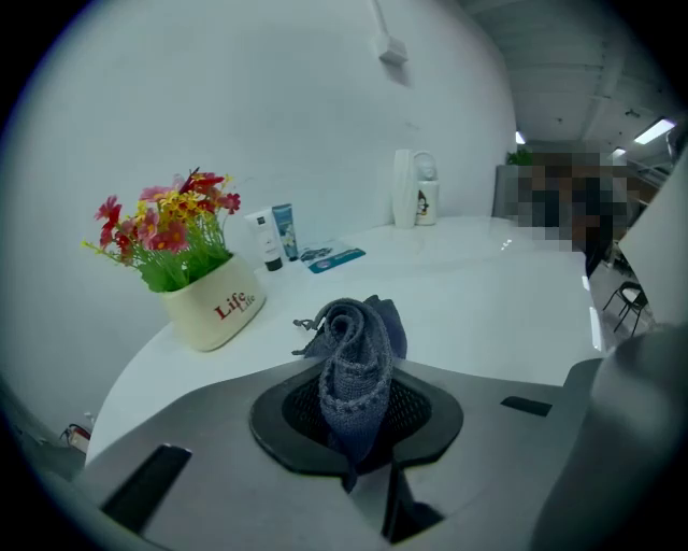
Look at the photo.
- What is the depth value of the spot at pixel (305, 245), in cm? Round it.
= 39
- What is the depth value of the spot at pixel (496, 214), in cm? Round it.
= 86
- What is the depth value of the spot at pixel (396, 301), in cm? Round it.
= 19
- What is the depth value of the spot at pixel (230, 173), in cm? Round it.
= 25
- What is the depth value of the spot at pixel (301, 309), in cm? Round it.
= 20
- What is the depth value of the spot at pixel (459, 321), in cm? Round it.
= 15
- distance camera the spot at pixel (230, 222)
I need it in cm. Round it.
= 29
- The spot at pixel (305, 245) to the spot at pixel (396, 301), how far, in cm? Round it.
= 27
